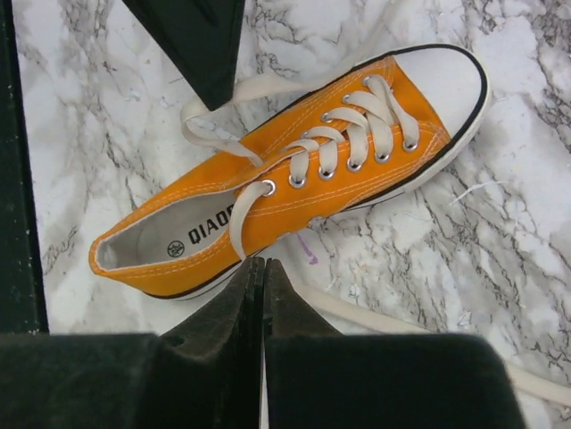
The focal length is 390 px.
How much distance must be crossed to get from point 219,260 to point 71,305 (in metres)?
0.136

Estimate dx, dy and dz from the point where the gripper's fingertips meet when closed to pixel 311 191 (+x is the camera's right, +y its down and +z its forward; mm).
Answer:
(22, -32, 59)

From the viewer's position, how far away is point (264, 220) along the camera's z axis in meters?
0.203

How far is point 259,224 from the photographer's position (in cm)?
20.3

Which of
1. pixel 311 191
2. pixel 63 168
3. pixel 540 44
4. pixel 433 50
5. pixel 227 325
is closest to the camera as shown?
pixel 227 325

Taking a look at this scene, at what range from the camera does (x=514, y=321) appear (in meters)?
0.236

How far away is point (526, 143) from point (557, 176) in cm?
2.8

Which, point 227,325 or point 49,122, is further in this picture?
point 49,122

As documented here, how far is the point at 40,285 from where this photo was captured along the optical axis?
277mm

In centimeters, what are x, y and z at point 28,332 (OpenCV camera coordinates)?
(-18.5, 8.4, 27.2)

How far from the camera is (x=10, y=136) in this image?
0.991 feet

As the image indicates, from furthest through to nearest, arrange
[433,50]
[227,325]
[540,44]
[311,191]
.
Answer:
[540,44]
[433,50]
[311,191]
[227,325]

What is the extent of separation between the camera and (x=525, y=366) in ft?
0.757

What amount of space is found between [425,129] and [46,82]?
11.45 inches

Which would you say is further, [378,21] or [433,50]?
[378,21]

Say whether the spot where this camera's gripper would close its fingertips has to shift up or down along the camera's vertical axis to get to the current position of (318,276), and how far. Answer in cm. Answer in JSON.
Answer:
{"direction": "down", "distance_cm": 2.1}

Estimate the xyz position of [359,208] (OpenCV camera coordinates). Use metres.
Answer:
(0.050, -0.004, 0.259)

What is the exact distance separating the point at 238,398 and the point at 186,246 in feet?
0.627

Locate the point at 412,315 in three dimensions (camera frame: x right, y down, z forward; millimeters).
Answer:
(80, 63, 243)

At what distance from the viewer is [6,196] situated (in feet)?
0.962

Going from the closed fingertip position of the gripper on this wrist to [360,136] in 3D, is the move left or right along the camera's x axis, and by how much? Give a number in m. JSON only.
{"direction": "right", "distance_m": 0.049}

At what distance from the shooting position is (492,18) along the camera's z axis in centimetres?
27.2

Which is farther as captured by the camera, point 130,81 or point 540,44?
point 130,81

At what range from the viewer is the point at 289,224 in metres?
0.211

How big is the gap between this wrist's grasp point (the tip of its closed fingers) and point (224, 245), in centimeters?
5.8

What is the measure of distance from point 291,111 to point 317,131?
0.089 feet

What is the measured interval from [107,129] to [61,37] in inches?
3.76
